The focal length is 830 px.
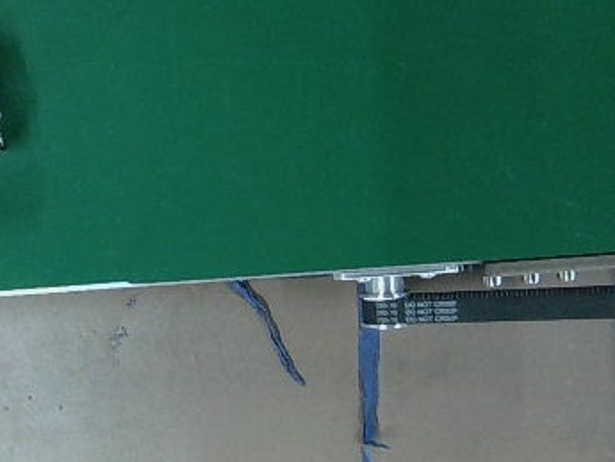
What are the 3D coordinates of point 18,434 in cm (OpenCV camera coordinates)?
(-13.8, 9.8, 38.3)

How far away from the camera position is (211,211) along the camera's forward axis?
1.035 ft

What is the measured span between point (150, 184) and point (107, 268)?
3.6 centimetres

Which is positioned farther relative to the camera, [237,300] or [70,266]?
[237,300]

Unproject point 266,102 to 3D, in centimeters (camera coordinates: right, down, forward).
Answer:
(-1.6, -4.9, 31.7)

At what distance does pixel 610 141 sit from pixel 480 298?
76mm

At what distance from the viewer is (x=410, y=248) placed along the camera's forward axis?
0.320m

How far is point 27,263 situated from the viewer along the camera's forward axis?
0.310 metres

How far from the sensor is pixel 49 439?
384 millimetres

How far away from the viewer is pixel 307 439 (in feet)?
1.289

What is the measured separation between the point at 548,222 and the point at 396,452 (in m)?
0.138

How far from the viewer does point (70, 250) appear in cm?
31.1

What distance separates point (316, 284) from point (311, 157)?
9.0 centimetres

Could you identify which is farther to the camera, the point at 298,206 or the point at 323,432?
the point at 323,432

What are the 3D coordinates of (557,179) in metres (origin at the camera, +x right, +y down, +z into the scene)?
(0.093, -0.019, 0.325)

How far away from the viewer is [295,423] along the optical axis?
1.287 feet

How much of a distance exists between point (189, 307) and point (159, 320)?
16 mm

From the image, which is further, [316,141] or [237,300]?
[237,300]

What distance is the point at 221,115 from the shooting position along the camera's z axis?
1.037 feet

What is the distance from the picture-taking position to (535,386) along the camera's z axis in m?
0.400

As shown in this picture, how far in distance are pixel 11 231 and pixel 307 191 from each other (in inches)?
4.53
